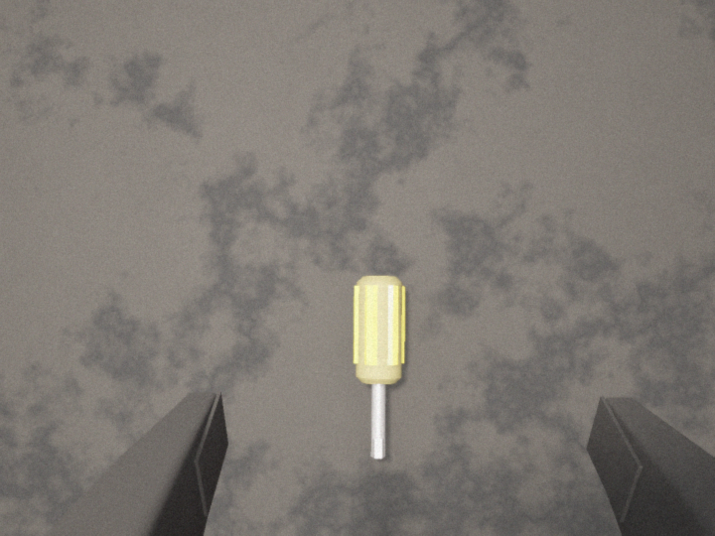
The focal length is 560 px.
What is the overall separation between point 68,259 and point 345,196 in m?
0.16

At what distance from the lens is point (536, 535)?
0.986ft

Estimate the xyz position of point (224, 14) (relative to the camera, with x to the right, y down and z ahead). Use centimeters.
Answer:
(-7.6, -14.6, 32.5)

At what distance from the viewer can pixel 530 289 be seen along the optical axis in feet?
1.02

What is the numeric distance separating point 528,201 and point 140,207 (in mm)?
218

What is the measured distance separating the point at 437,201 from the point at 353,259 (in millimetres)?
57

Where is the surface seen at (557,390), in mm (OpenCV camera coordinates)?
(109, 67, 306)

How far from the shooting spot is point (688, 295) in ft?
1.01

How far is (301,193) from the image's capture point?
0.32m

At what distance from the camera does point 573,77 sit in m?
0.32

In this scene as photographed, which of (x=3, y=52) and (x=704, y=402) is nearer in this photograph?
(x=704, y=402)

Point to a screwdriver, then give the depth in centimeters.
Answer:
(378, 344), 28.4 centimeters

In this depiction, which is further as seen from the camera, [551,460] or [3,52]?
[3,52]

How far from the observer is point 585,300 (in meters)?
0.31

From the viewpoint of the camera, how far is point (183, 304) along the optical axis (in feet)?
1.02

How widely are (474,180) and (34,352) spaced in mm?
263

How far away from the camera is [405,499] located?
0.30 meters
